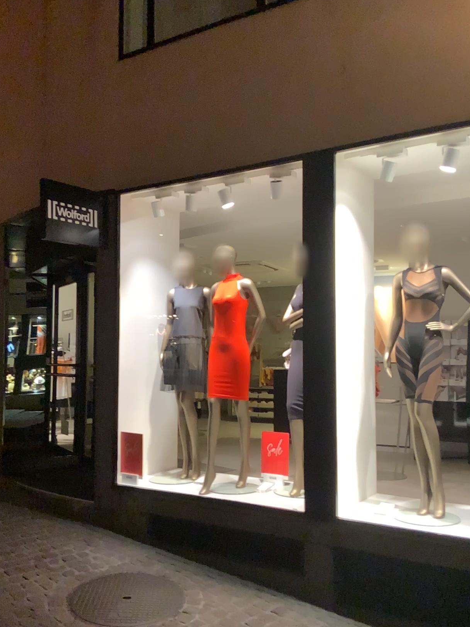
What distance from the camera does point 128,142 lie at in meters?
4.99

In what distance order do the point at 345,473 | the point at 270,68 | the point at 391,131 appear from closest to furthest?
the point at 391,131 < the point at 345,473 < the point at 270,68

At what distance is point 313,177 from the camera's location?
424cm

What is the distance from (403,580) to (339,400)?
1143 mm

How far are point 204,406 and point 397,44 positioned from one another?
284cm

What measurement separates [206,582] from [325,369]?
161 cm

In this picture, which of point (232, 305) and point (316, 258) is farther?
point (232, 305)

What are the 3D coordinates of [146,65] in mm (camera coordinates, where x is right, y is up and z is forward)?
(-704, 1969, 4916)

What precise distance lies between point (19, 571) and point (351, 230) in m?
3.15

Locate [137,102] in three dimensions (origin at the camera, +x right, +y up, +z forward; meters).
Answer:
(-0.78, 1.68, 4.95)

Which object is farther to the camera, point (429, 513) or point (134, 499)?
point (134, 499)

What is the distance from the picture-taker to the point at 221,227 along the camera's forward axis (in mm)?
4967

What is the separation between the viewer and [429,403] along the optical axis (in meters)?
3.95

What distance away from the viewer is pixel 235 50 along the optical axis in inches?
177

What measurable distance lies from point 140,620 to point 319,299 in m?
2.28

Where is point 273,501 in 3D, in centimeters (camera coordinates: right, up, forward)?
(26, -129, 418)

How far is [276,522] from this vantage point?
4.11 meters

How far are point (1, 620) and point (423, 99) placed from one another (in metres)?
3.84

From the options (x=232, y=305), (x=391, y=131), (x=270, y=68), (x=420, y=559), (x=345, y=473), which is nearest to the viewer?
(x=420, y=559)

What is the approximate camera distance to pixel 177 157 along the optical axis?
4751mm

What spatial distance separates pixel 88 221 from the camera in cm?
495

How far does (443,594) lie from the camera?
347 cm
